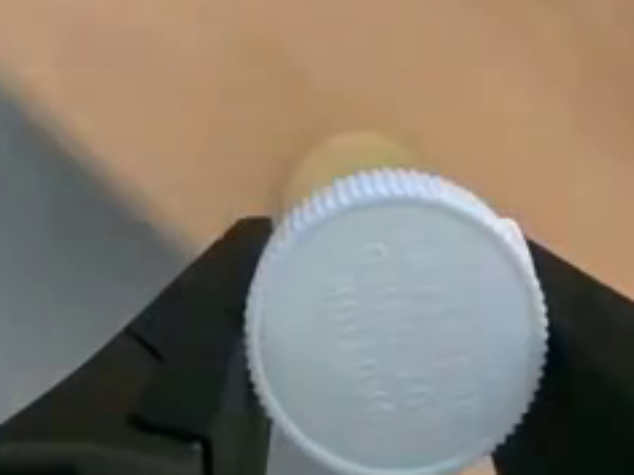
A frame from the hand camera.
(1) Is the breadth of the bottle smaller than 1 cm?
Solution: No.
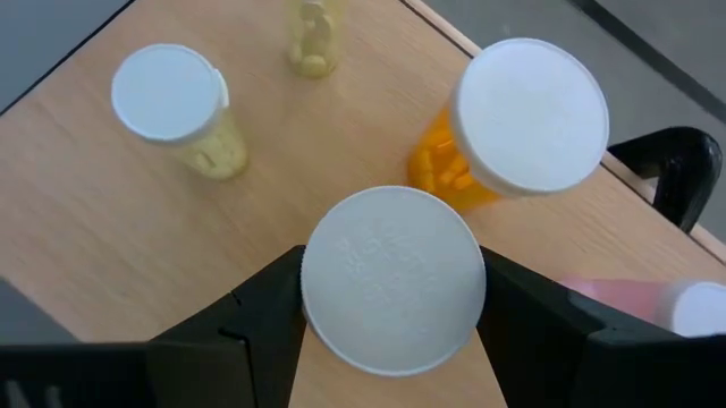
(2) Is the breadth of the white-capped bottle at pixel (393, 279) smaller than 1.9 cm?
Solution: No.
